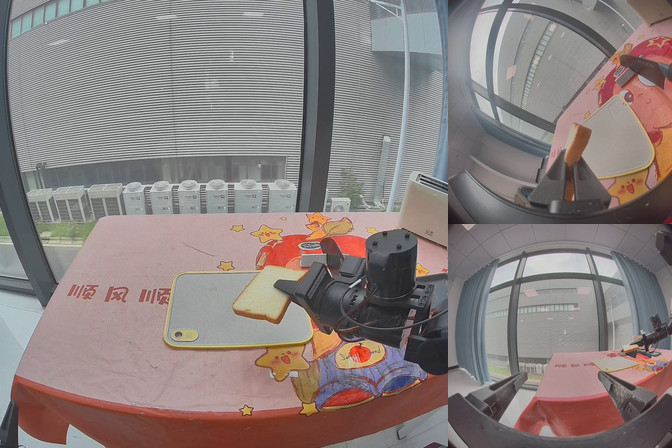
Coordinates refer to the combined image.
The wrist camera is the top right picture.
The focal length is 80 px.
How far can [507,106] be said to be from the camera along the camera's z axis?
4.144 ft

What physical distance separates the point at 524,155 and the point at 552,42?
3.552 meters

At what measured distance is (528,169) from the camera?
2572 millimetres

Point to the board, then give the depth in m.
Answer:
(620, 137), 0.119 m

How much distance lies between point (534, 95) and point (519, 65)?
45.4 cm

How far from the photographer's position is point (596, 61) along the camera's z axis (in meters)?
0.632

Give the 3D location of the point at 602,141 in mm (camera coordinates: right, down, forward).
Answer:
(102, 72, 159)

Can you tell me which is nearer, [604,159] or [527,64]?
[604,159]

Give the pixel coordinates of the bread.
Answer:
(576, 142)

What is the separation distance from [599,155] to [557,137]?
1.124ft

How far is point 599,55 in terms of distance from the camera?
0.584m

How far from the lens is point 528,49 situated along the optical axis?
2.136ft

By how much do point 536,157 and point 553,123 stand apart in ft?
7.774

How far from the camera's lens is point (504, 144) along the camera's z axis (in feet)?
8.560

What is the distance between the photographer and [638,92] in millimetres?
114

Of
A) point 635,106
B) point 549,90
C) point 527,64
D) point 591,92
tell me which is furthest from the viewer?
point 549,90

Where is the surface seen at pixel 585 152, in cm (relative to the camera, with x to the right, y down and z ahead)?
(7.0, 11.8, 19.4)

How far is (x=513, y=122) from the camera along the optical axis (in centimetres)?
168.3

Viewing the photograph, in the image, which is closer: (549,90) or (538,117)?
(549,90)
